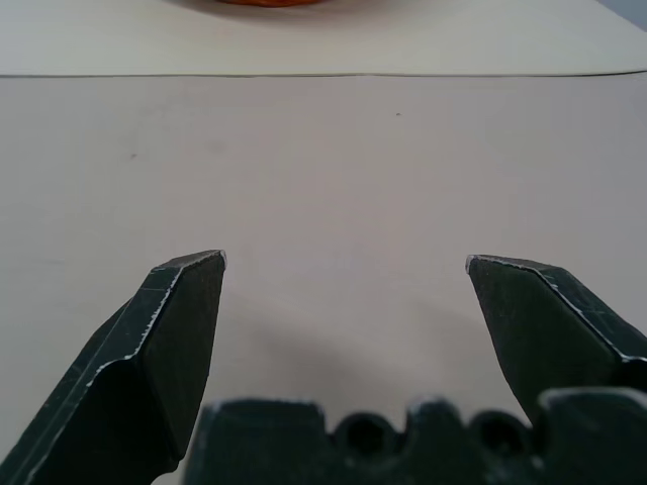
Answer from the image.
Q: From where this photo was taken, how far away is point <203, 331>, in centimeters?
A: 8.3 centimeters.
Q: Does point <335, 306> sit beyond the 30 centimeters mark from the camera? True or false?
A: False.
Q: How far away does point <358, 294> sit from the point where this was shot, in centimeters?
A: 13.9 centimeters.
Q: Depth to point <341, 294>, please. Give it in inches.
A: 5.5 inches.
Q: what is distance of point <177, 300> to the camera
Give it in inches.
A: 2.7 inches.
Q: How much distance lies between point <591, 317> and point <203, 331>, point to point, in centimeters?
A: 7.0 centimeters.
